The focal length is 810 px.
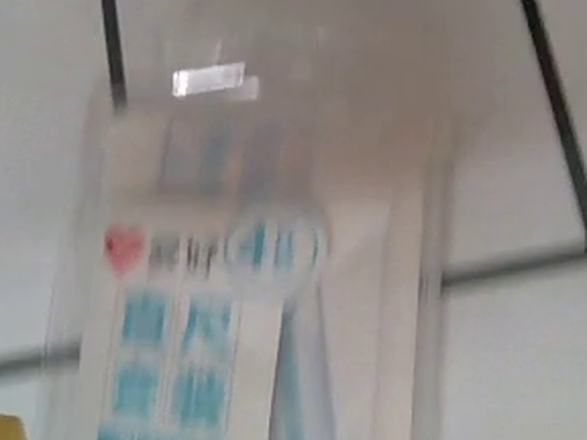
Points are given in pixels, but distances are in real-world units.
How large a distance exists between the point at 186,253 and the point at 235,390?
32 millimetres

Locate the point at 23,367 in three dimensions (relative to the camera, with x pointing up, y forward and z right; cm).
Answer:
(-3.4, 19.0, -6.3)

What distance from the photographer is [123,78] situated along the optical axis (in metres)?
0.197

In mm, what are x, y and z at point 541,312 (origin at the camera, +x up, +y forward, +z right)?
(-19, 168, 51)

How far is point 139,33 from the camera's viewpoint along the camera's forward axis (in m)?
0.198

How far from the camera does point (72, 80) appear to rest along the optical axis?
0.654 feet

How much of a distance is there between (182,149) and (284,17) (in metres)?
0.040

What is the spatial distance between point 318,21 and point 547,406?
99 mm

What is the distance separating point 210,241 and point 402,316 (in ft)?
0.151

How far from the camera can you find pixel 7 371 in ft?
0.624

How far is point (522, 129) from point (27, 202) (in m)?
0.118

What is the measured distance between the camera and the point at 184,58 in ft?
0.637

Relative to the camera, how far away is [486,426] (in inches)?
6.58

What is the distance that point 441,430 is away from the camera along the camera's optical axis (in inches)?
6.64

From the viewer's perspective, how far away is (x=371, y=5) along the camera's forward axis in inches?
7.36

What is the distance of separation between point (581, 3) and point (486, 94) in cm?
3.0

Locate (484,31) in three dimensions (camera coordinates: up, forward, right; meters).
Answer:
(0.043, 0.181, 0.043)

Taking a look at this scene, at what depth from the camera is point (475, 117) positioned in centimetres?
17.8
